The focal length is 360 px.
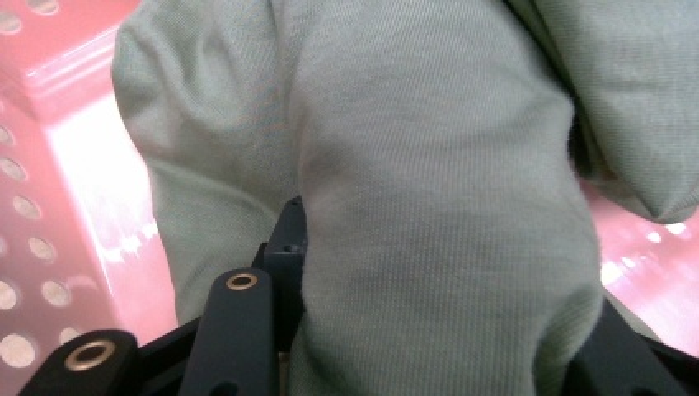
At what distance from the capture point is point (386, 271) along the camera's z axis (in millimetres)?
62

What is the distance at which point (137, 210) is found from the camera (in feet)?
0.43

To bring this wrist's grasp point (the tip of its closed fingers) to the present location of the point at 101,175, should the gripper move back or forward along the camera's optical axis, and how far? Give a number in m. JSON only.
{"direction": "forward", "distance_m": 0.021}

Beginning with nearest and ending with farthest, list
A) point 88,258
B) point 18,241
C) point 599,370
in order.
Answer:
point 599,370
point 18,241
point 88,258

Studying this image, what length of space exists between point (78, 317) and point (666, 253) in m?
0.19

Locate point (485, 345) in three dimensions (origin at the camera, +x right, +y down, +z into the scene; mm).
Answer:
(21, 23, 54)

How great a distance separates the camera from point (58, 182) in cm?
13.0

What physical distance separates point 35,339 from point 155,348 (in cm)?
5.0

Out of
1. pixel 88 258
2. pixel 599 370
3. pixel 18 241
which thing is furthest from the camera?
pixel 88 258

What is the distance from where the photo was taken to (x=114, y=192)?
0.13m

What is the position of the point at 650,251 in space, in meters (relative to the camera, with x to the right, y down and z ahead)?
(0.103, 0.018, 0.122)

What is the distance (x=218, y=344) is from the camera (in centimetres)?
6.0

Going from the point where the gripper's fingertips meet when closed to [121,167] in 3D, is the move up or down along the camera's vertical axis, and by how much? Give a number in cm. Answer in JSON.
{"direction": "up", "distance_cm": 1.9}

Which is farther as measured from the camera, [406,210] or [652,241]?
[652,241]

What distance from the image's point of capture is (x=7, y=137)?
121mm

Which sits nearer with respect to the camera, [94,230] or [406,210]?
[406,210]

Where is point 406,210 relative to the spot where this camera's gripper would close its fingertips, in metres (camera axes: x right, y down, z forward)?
(0.000, -0.005, -0.052)

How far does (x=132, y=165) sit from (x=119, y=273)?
0.04m

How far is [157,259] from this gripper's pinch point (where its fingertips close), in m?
0.08

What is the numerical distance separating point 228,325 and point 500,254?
0.159ft

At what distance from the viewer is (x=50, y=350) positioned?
9.5 centimetres

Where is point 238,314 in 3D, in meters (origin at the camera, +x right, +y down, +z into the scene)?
(-0.021, 0.022, 0.067)

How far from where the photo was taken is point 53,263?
0.11 meters

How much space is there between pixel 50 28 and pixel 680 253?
0.807 feet

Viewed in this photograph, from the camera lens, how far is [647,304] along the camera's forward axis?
11.8 centimetres

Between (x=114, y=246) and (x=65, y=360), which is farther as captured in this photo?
(x=114, y=246)

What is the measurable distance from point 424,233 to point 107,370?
5.6cm
